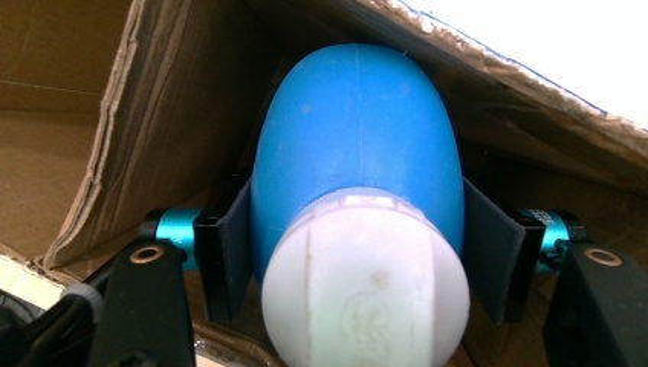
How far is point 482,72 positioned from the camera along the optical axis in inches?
2.93

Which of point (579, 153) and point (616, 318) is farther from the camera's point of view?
point (579, 153)

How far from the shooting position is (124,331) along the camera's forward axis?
52 mm

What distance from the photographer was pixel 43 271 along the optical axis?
8.3 centimetres

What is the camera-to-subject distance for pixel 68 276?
0.236 feet

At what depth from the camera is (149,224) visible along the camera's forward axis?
0.08 metres

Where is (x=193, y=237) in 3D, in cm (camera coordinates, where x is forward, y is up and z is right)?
(7.7, -1.3, -3.0)

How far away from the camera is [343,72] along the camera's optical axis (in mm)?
84

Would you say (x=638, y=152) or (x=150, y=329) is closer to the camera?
(x=150, y=329)

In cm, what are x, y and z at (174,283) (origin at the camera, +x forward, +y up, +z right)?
(6.2, -1.9, -2.8)

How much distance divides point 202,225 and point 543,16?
252mm

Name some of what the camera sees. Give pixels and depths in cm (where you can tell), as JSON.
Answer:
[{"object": "cardboard box", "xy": [92, 115]}, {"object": "blue bottle", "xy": [356, 144], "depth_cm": 7.6}]

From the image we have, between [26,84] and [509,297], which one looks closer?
[509,297]

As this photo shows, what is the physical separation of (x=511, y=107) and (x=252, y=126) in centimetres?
17.0

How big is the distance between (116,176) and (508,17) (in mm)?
245

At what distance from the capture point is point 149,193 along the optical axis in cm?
11.5

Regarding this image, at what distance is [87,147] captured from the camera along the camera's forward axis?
0.16 m

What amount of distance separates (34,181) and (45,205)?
0.02 meters
